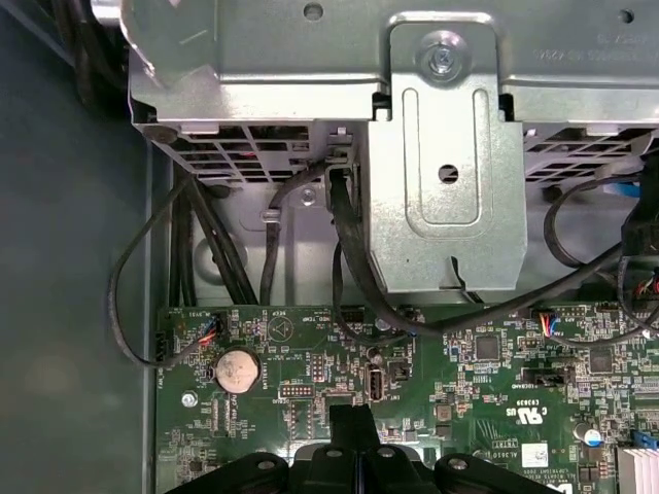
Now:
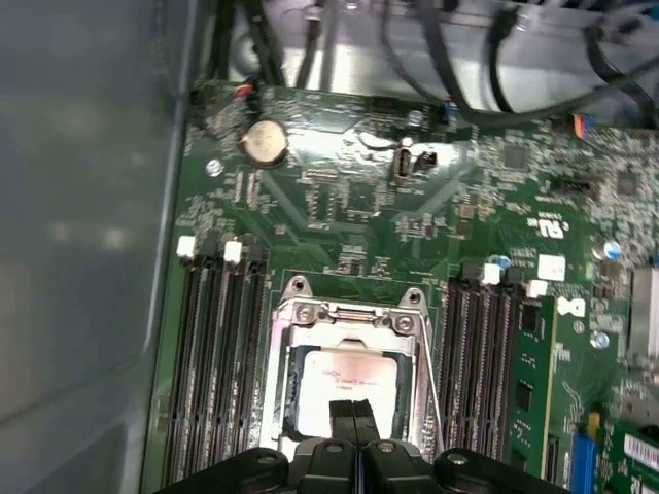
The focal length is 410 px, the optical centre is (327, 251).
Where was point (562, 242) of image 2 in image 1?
[542, 427]
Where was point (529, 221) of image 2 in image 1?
[508, 411]
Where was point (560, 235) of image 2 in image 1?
[540, 420]
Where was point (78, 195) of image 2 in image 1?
out of view
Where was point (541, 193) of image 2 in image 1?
[516, 381]
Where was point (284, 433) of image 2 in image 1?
out of view
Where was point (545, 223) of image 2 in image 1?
[523, 411]
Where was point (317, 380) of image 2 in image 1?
out of view
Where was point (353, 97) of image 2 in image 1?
[319, 307]
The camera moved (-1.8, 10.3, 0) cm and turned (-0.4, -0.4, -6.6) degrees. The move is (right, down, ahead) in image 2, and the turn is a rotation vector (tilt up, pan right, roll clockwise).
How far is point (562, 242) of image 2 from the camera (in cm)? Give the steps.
Match in image 1: (542, 427)
Lens distortion: small
With the camera's turn undone = (542, 427) rotated by (0.4, 0.4, 6.6) degrees = (523, 448)
Parallax in y = 448 - 242 = 206 px
Pixels from centre = 448 - 251 = 197 px
Depth = (focal length · move down - pixels from centre · move ahead) / parallax = (410 · 10.3 - 197 · 0) / 206 = (4223 - 0) / 206 = 4223 / 206 = 20.5 cm
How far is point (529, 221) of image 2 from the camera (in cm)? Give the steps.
Match in image 1: (508, 411)
Lens distortion: small
With the camera's turn undone = (508, 411) rotated by (0.4, 0.4, 6.6) degrees = (491, 428)
Parallax in y = 428 - 221 = 207 px
Pixels from centre = 428 - 251 = 177 px
Depth = (focal length · move down - pixels from centre · move ahead) / parallax = (410 · 10.3 - 177 · 0) / 207 = (4223 - 0) / 207 = 4223 / 207 = 20.4 cm
